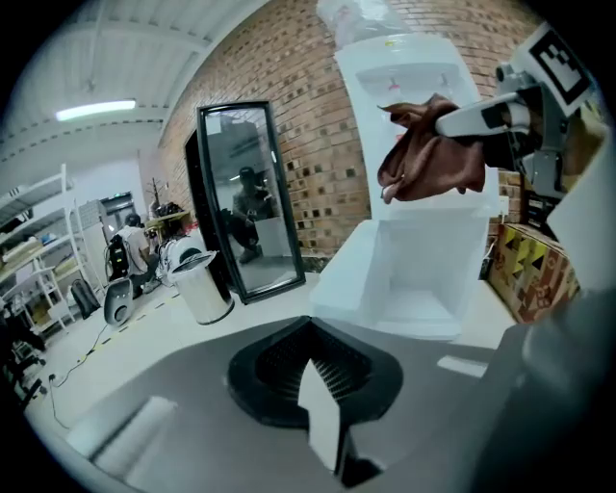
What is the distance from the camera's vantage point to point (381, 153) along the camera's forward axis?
254mm

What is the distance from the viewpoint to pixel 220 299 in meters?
0.67

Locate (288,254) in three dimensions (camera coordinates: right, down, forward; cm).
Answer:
(-10.0, 4.8, 78.8)

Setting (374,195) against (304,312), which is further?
(304,312)

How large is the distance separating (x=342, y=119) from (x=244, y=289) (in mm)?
987

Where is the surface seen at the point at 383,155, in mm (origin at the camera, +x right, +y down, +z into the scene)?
(163, -192, 256)

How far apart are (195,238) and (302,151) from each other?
0.94 meters

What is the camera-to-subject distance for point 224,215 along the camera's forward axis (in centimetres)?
61.2

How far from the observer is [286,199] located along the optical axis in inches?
27.07

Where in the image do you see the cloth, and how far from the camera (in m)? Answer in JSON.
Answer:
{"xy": [428, 155], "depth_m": 0.113}

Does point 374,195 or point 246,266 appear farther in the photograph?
point 246,266

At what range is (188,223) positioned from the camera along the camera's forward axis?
181.3 centimetres

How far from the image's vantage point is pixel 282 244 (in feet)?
2.52

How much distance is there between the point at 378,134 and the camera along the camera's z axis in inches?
9.69

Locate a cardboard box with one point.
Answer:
(525,265)

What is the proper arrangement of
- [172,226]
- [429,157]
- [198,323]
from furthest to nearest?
[172,226] → [198,323] → [429,157]

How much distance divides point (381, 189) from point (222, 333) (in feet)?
2.62

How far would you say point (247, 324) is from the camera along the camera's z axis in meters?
0.60

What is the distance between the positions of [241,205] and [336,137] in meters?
0.57
